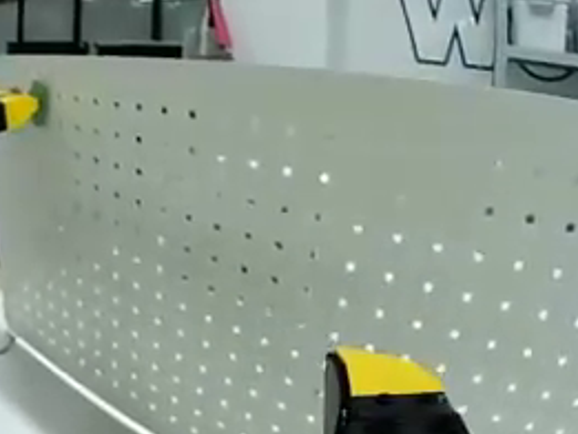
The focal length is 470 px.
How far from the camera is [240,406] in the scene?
36.6cm

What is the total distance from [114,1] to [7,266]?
13.641 ft

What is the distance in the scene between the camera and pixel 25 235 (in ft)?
1.486

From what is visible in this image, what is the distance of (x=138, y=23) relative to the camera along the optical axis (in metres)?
3.820

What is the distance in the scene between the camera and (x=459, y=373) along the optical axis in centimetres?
27.7

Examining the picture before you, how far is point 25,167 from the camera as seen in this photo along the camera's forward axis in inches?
16.71

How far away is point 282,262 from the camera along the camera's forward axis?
315mm

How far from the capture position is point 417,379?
105 mm

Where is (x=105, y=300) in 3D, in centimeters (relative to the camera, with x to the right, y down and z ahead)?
(-16.7, 8.2, 41.1)

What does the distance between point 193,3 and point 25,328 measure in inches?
142.93

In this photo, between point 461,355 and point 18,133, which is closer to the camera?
point 461,355

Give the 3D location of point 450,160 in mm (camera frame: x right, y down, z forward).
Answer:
(92, -27, 250)

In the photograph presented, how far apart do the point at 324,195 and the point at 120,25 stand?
14.137 ft

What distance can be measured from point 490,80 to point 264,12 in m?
1.379

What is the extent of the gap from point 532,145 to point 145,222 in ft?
0.941

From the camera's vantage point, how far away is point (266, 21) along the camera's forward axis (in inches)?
100.53

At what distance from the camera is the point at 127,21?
3864 mm

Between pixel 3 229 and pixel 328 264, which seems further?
pixel 3 229

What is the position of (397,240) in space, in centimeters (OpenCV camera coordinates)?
(6.6, 1.5, 27.6)

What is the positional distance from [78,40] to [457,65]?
141.43 inches

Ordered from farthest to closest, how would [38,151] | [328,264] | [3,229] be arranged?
[3,229], [38,151], [328,264]

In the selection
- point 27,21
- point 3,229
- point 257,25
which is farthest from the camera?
point 27,21

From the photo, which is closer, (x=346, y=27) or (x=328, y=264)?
(x=328, y=264)
